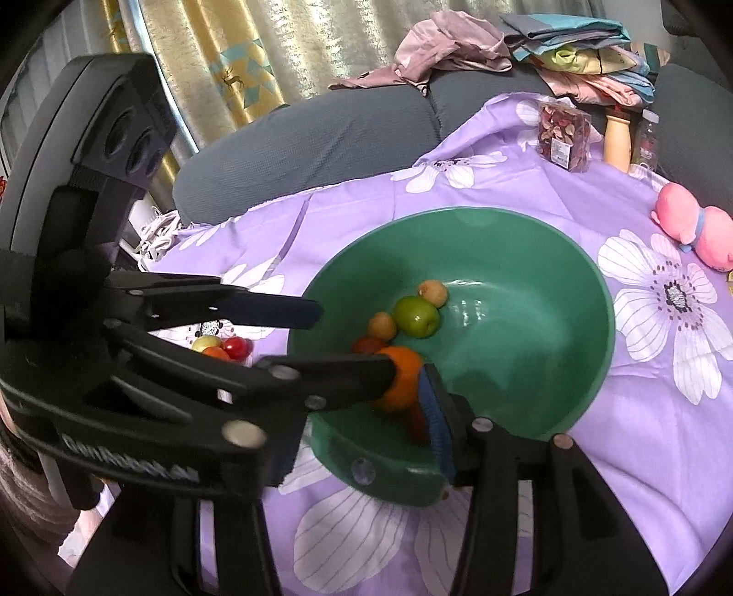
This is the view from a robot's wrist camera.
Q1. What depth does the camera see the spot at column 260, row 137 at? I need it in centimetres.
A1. Around 57.3 centimeters.

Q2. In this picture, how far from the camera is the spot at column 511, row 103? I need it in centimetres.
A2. Around 39.3 centimeters.

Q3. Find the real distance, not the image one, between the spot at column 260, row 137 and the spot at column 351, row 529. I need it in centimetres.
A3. Around 74.4 centimeters.

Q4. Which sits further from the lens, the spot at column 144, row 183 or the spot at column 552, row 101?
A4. The spot at column 552, row 101.

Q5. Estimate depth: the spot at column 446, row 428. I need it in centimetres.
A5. Around 7.7 centimeters.

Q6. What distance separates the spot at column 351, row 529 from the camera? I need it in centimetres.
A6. Around 12.2 centimeters.

